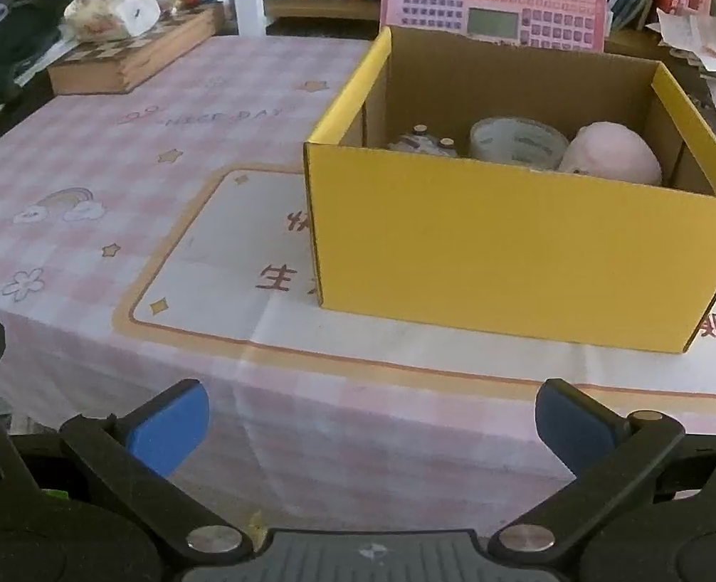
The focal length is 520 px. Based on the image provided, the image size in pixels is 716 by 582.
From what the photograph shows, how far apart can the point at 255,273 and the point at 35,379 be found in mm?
214

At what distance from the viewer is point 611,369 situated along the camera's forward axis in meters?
0.30

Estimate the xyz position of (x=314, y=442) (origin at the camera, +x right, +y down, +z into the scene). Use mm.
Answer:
(-26, 91, 310)

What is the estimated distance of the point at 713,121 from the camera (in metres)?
0.55

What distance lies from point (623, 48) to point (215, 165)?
1.932 feet

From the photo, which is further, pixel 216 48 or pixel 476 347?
pixel 216 48

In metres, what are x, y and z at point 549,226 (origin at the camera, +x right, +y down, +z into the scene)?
(0.097, -0.032, 0.255)

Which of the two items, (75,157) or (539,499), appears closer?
(539,499)

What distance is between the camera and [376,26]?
77.8 centimetres

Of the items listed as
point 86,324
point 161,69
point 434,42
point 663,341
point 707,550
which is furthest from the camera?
point 161,69

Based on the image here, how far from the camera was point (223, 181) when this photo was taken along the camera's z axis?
45.1 cm

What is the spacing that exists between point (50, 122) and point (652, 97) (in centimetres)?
67.9

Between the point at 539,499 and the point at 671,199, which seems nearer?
the point at 671,199

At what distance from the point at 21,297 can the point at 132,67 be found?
397mm

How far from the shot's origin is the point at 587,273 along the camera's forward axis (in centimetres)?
27.0

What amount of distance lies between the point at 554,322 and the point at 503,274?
4.9 cm

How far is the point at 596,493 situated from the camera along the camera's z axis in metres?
0.07

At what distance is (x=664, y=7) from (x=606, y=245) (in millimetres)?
640

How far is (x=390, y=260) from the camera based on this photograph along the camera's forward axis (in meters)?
0.30

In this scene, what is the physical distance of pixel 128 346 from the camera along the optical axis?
1.050 feet

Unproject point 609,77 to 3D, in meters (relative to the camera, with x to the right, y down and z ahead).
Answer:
(0.210, -0.175, 0.381)

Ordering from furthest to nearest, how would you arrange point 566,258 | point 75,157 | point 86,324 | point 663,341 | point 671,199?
point 75,157 > point 86,324 > point 663,341 > point 566,258 > point 671,199

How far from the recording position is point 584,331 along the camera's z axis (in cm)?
30.1
